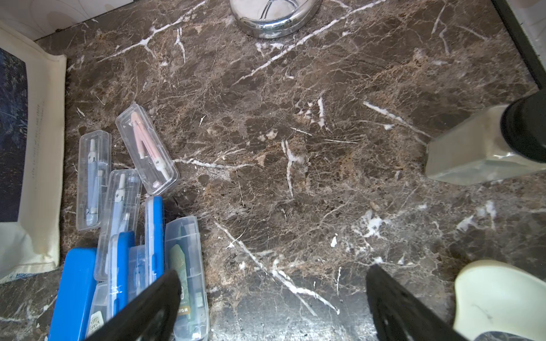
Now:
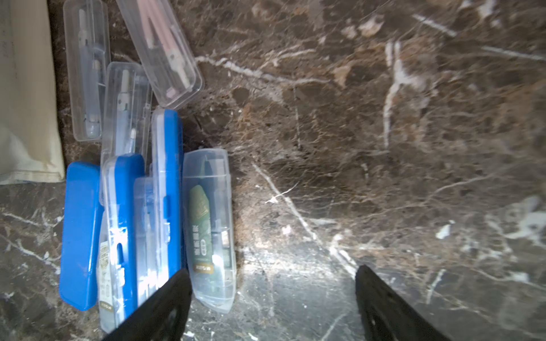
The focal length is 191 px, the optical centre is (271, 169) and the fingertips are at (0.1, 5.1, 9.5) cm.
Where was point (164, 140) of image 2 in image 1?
[153, 215]
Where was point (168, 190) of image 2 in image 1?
[155, 250]
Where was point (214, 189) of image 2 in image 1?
[188, 246]
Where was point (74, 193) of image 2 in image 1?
[71, 273]
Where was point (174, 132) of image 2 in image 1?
[159, 209]
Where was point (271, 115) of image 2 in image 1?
[224, 188]
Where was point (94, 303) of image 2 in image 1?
out of view
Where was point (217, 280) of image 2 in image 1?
[193, 319]
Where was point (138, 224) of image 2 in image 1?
[131, 282]
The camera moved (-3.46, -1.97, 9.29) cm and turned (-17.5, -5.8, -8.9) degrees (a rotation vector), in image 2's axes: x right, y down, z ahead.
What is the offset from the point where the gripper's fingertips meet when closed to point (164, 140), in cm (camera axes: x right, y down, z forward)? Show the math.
Same point in image 1: (153, 215)
Lens distortion: small, but non-square pixels can throw off triangulation
Depth ≈ 14.3 cm
Right of the camera ≈ -8.0 cm
Down from the camera ≈ -2.0 cm
From the fingertips = (right, down, depth) - fingertips = (-8.0, -2.0, 14.3) - (0.1, 5.1, 9.5) = (-8.1, -7.1, 4.8) cm
Between the fingers? no
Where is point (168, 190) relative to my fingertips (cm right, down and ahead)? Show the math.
Same point in image 1: (155, 250)
Lens distortion: small, but non-square pixels can throw off triangulation
Depth ≈ 14.4 cm
Right of the camera = (x - centre x) * depth / focal length = (168 - 271) * 14.4 / 191 = -7.8 cm
Down from the camera = (y - centre y) * depth / focal length = (190 - 169) * 14.4 / 191 = 1.6 cm
From the fingertips = (right, down, depth) - fingertips = (-7.8, 1.6, 14.4) - (0.1, 5.1, 9.5) = (-7.9, -3.5, 4.9) cm
Between the fingers? no
